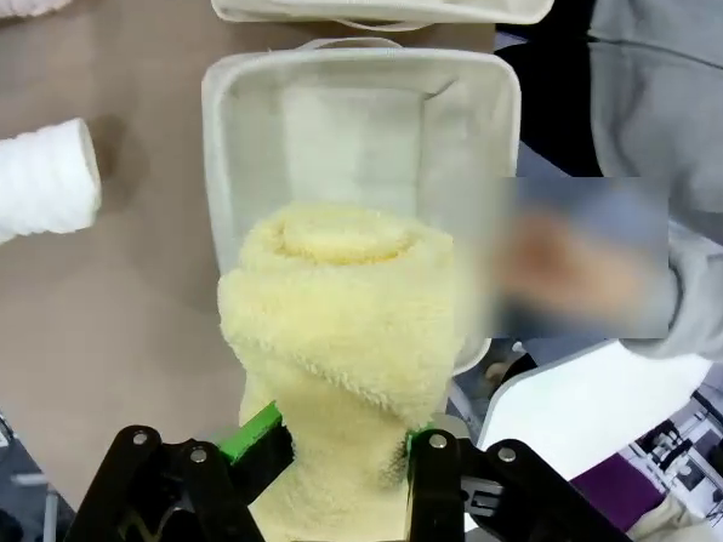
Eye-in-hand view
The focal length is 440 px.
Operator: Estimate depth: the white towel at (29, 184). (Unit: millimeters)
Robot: The depth is 236 mm.
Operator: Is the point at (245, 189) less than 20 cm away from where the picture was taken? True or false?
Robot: false
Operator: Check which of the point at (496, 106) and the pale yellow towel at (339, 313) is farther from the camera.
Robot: Probably the point at (496, 106).
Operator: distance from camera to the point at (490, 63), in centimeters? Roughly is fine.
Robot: Roughly 29 cm.
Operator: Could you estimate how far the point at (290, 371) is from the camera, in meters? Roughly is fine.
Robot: Depth: 0.11 m.
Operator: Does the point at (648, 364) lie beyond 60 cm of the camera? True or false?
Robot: true
